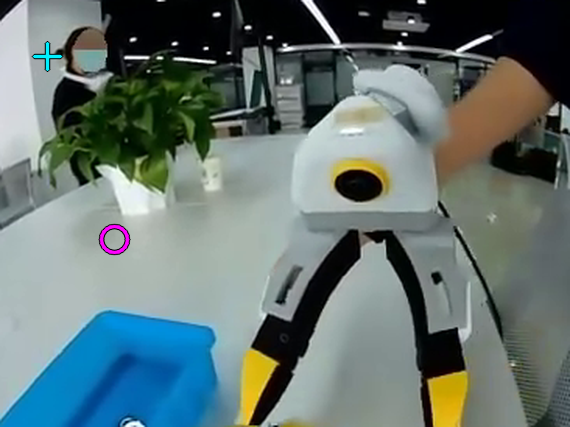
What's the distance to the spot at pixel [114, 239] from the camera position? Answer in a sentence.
The picture puts the spot at pixel [114, 239] at a depth of 56 cm.

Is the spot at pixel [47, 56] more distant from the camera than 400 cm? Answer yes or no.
No.

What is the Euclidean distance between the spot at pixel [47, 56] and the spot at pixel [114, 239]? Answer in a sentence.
Between the spot at pixel [47, 56] and the spot at pixel [114, 239], the distance is 301 cm.

